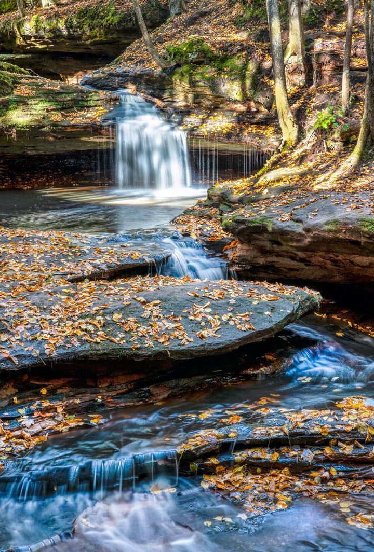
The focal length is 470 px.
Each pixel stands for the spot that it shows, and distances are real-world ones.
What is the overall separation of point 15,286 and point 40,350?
6.33 ft

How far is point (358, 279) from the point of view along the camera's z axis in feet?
28.4

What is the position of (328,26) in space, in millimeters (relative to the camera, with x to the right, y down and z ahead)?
(4907, -8667, 16620)

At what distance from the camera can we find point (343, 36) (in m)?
15.4

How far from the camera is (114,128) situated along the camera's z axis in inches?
637

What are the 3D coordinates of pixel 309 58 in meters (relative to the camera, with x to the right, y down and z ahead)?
(3.91, -6.95, 15.28)

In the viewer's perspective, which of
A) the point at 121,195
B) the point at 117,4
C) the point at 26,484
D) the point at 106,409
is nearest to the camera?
the point at 26,484

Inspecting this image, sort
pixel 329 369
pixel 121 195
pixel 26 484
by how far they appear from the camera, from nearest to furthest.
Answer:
pixel 26 484, pixel 329 369, pixel 121 195

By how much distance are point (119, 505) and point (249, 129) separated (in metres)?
13.5

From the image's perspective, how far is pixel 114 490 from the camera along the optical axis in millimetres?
4852

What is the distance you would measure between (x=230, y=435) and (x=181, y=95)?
48.3 ft

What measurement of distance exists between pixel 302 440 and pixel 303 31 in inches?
542

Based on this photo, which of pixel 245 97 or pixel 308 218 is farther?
pixel 245 97

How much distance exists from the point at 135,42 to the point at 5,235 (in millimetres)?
15287

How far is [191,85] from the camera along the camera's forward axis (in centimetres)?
1720

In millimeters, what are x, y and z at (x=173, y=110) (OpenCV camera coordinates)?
(-495, -5941, 17088)

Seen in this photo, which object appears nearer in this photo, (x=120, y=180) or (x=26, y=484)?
(x=26, y=484)

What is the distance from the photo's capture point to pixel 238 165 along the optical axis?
15614 mm

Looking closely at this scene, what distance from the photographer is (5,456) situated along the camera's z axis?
4.97 meters

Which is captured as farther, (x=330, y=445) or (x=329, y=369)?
(x=329, y=369)

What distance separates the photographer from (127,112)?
1680 centimetres

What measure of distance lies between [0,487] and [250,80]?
49.8 ft

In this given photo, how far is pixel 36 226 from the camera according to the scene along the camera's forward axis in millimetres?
12104
